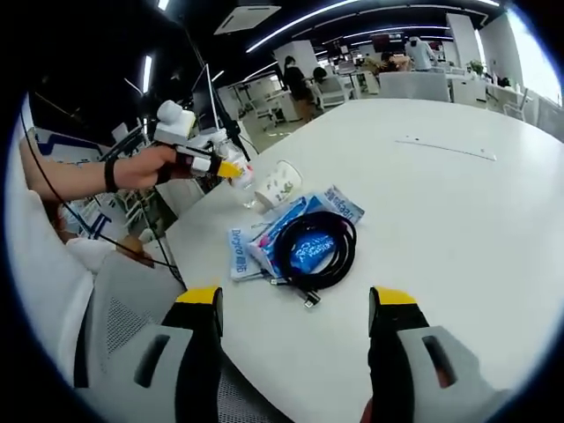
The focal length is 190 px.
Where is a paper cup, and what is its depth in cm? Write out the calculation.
Location: (283, 182)
Edge pixels: (267, 177), (290, 195)
Apparent size = sqrt((290 - 267)^2 + (195 - 177)^2) = 29 px
Actual size ≈ 5.5 cm
Distance = focal length * actual size / apparent size = 190 * 5.5 / 29 = 36.0 cm
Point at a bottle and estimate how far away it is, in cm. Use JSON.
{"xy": [243, 184], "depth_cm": 35.5}
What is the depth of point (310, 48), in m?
3.149
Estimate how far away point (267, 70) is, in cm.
391.6
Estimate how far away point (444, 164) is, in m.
0.285
